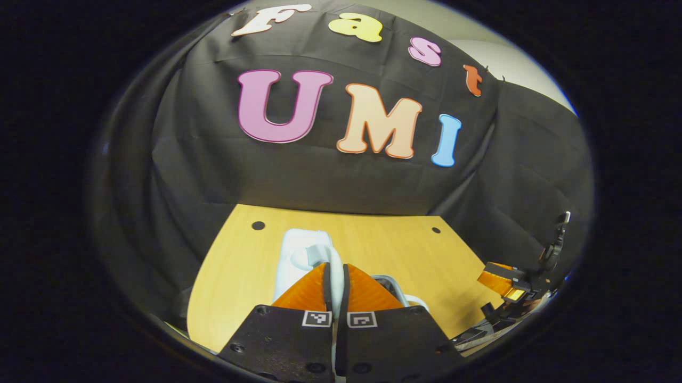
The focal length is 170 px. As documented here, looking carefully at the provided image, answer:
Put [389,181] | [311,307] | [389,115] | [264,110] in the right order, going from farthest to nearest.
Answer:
1. [389,181]
2. [389,115]
3. [264,110]
4. [311,307]

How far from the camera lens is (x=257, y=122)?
18.10 inches

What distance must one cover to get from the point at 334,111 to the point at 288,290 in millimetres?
561

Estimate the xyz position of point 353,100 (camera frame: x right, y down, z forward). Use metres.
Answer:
(0.044, -0.359, 0.491)

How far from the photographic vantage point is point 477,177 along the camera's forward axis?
2.541 feet

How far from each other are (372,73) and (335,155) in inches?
14.87

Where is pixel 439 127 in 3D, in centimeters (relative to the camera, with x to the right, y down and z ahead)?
(43.9, -33.8, 61.0)

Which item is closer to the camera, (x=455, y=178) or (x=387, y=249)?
(x=387, y=249)

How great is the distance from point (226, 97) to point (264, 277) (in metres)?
0.65

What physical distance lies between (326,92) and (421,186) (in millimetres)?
628

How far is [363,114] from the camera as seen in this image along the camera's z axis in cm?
52.5

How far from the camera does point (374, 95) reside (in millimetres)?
491

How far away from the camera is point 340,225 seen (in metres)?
0.67

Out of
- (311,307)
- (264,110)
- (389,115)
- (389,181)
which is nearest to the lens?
(311,307)

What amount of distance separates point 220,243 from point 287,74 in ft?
2.15

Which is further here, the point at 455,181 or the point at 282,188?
the point at 455,181

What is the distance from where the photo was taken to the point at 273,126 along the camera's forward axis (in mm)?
481

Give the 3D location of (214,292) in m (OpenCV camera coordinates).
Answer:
(-0.323, 0.284, 0.275)

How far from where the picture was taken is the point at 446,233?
73.6 centimetres

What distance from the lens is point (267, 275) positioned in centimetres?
39.1

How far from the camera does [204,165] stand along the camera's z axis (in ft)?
1.61

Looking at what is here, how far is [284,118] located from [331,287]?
0.54 m
